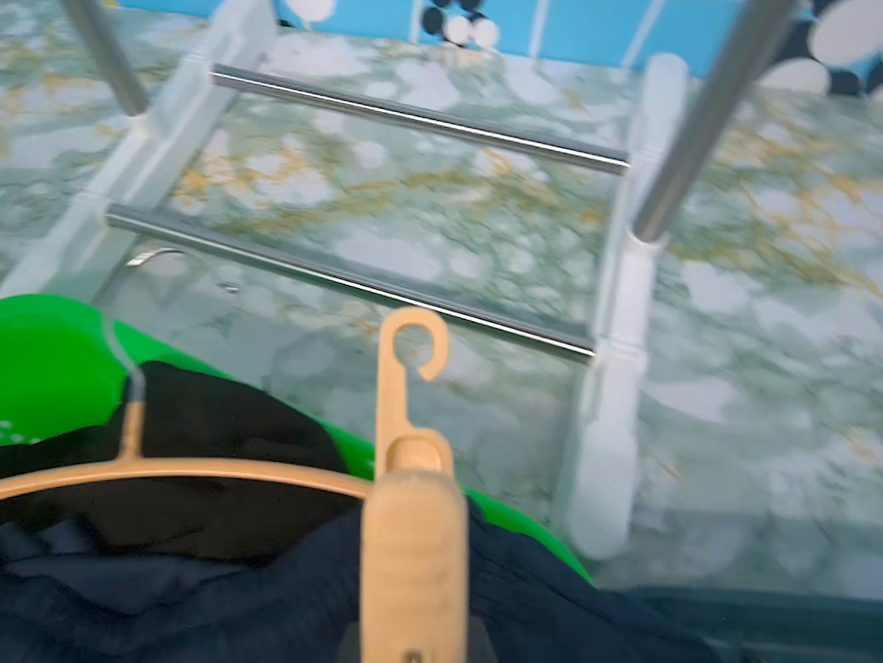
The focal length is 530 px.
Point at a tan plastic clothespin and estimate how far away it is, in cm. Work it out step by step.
Position in the image: (415, 542)
Edge pixels: (361, 572), (467, 572)
Span in pixels = 467 − 361 = 106 px
Physical span ≈ 1.4 cm
Distance from the camera = focal length × physical span ÷ span in pixels = 530 × 1.4 ÷ 106 = 7.0 cm
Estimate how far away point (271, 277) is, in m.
0.416
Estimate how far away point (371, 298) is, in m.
0.383
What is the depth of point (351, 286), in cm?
37.8
